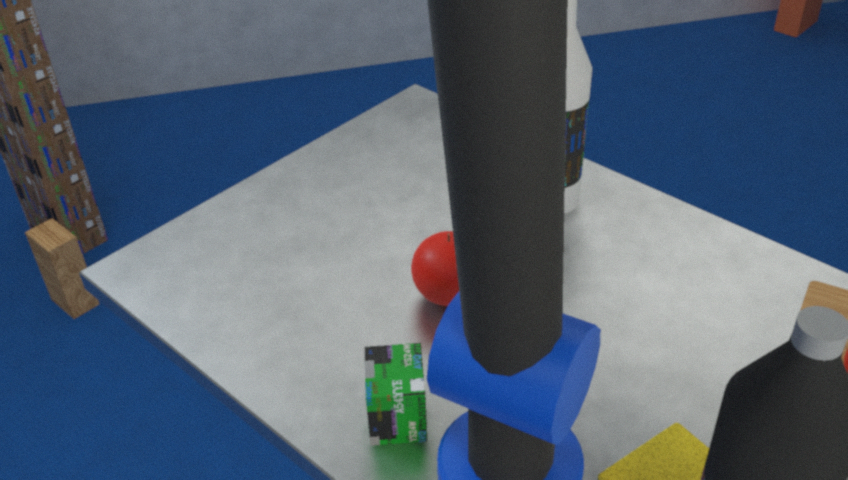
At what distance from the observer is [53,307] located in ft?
7.753

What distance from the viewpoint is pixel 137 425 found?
205.0cm

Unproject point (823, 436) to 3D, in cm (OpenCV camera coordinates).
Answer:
(24.3, 12.0, 55.3)

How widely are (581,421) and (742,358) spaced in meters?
0.193

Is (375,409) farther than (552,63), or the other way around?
(375,409)

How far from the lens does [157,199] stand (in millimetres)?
2719

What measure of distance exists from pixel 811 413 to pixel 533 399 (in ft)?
0.656

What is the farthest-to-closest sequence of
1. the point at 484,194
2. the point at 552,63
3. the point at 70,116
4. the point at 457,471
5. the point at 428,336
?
1. the point at 70,116
2. the point at 428,336
3. the point at 457,471
4. the point at 484,194
5. the point at 552,63

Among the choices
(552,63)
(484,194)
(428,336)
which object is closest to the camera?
(552,63)

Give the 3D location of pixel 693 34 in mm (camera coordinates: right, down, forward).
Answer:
(1018, -776, 3435)

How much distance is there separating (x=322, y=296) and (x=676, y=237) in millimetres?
429

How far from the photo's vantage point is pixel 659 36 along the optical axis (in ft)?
11.255

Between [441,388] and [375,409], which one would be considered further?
[375,409]

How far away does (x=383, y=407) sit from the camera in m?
0.834

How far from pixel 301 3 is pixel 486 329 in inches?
104.67

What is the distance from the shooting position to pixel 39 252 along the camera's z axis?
2.236 metres

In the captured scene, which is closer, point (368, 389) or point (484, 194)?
point (484, 194)

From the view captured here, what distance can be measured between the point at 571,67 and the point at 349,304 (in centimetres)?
36.3

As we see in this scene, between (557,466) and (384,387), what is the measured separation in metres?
0.170

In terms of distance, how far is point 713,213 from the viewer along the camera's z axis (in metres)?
2.585

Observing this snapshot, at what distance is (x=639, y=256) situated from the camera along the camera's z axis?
1.070m

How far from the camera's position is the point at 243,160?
2867 mm

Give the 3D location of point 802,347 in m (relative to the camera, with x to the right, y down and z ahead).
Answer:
(0.226, 0.064, 0.542)
